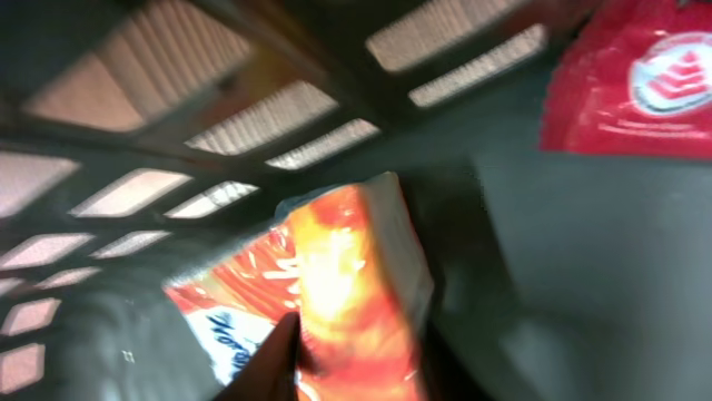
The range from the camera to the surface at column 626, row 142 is 7.4 centimetres.
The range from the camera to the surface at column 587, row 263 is 8.8 centimetres.
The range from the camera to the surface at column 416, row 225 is 10.3 centimetres.
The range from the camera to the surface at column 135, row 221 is 9.1 centimetres.
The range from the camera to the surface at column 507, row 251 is 9.4 centimetres.
